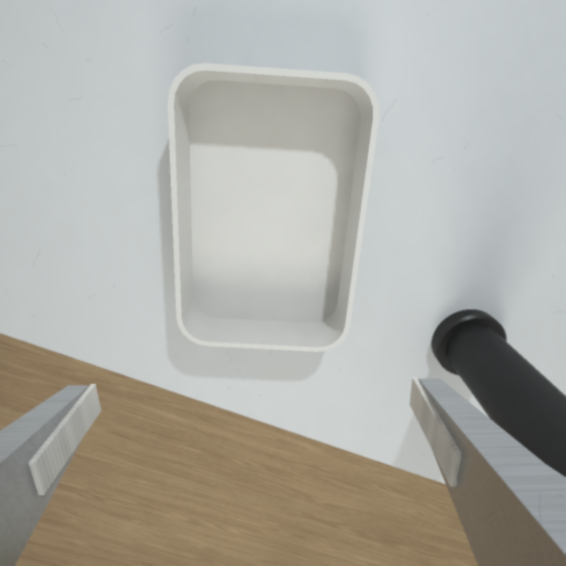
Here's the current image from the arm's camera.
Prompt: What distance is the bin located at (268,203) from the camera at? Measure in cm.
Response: 43.6

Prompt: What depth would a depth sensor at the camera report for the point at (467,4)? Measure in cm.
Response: 37.2

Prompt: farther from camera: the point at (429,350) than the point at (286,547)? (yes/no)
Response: no

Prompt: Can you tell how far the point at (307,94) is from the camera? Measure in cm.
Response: 39.6

